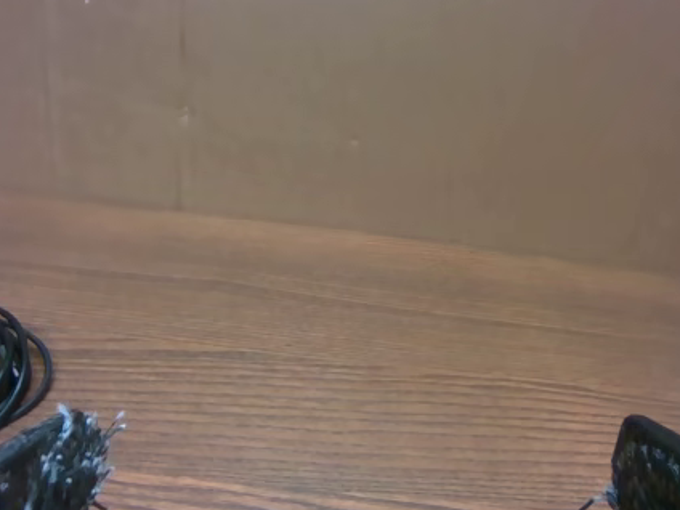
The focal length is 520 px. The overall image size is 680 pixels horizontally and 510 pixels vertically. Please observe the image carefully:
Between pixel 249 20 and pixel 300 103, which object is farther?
pixel 300 103

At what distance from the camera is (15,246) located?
511 millimetres

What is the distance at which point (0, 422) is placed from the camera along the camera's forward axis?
316mm

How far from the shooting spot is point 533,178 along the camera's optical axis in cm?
60.9

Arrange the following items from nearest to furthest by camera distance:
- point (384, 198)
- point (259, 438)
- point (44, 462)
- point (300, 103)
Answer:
point (44, 462), point (259, 438), point (300, 103), point (384, 198)

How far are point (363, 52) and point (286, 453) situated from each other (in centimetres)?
41.4

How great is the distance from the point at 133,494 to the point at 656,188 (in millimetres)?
627

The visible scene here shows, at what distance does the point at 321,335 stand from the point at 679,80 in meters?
0.483

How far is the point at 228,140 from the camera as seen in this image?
60.0 cm

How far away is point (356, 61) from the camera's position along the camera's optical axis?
1.833ft

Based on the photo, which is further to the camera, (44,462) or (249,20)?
(249,20)

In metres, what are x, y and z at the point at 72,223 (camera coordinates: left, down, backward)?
(0.286, -0.034, -0.568)

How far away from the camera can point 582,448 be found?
35.6cm

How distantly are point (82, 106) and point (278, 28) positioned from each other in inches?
9.35

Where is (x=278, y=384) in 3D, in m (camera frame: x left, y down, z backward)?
(0.044, 0.093, -0.380)

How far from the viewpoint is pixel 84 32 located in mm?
555

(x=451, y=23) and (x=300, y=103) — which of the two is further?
(x=300, y=103)

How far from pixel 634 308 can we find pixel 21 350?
1.860ft

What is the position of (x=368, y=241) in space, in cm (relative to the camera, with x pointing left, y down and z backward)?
(-3.4, -1.6, -62.1)

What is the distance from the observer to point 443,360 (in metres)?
0.429

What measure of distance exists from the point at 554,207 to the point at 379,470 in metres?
0.429

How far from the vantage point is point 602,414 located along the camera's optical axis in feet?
1.278

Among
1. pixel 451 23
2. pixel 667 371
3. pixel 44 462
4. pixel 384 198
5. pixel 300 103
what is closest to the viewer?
pixel 44 462
